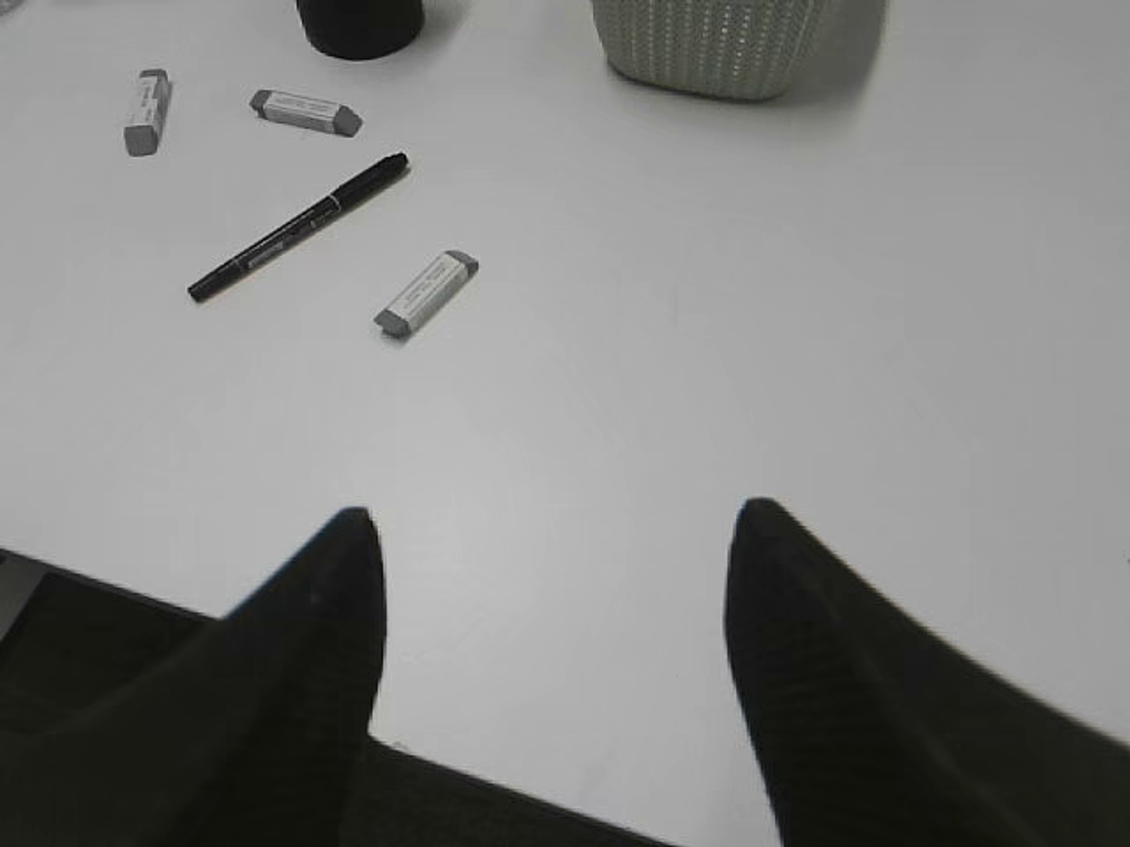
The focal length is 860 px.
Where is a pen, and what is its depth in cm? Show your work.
Location: (371, 180)
Edge pixels: (191, 297), (406, 158)
Span in the image = √((406 - 191)² + (297 - 158)²) = 256 px
Actual span ≈ 13.8 cm
Depth = focal length × actual span / span in the image = 860 × 13.8 / 256 = 46.4 cm
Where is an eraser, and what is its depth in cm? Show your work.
Location: (308, 113)
Edge pixels: (251, 101), (361, 124)
Span in the image = √((361 - 251)² + (124 - 101)²) = 112 px
Actual span ≈ 6.7 cm
Depth = focal length × actual span / span in the image = 860 × 6.7 / 112 = 51.4 cm
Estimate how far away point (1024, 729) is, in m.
0.07
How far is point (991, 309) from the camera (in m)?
0.43
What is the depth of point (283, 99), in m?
0.51
